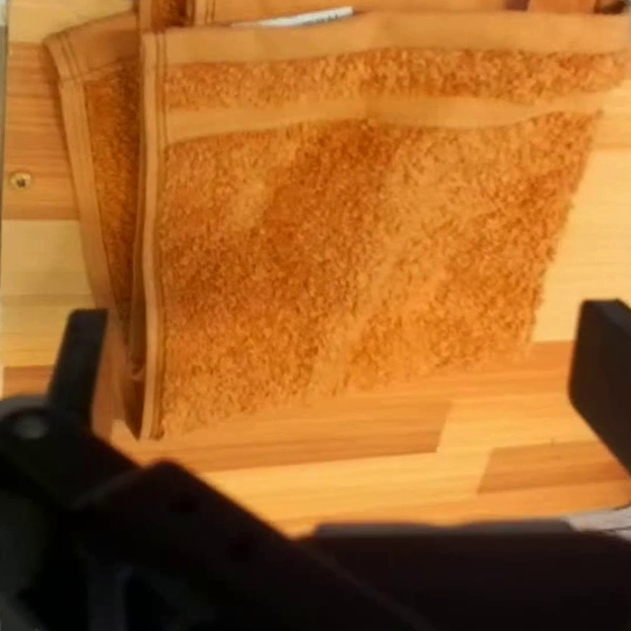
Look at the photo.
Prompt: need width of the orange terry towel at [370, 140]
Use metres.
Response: About 0.168 m.

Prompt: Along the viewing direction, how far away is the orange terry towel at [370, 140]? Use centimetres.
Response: 29.2 cm from the camera.

